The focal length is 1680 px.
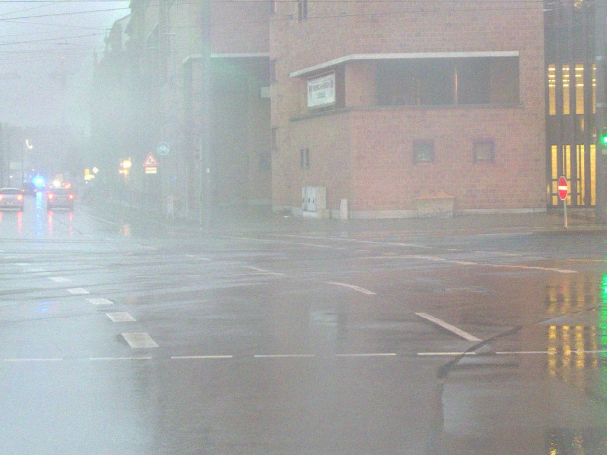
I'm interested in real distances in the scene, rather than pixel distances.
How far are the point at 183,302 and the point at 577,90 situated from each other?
22970 mm

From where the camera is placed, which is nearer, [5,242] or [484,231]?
[5,242]

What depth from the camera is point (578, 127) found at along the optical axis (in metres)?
67.0

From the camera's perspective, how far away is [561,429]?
33.6 ft

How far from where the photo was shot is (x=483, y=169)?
66.6 metres

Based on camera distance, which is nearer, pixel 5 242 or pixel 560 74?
pixel 5 242

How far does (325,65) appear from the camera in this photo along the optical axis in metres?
74.0

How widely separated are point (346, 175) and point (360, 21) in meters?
6.77

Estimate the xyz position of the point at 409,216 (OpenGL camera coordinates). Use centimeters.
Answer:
(422, 42, -6668)

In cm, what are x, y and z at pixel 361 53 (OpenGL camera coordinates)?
(233, 698, -6733)

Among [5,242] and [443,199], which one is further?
[443,199]

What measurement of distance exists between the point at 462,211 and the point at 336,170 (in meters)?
8.94

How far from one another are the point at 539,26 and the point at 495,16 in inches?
69.9

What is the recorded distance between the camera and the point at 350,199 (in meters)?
69.8

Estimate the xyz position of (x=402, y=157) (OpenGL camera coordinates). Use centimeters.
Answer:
(396, 277, -6690)

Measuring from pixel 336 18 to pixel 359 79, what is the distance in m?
4.49

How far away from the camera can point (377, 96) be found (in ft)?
224

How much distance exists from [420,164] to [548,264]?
39.9 meters

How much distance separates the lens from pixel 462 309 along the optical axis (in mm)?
66845

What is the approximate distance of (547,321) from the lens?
66.6 metres

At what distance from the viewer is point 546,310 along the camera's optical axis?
66.5 meters
